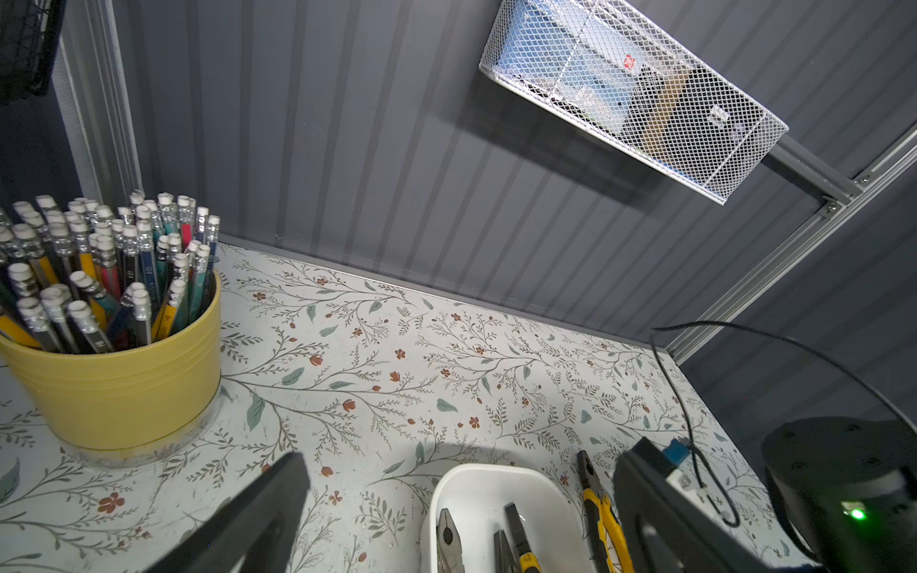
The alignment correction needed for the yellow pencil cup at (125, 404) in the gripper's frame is 0.232 m to the left and 0.082 m down.
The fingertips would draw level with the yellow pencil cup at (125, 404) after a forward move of 0.103 m.
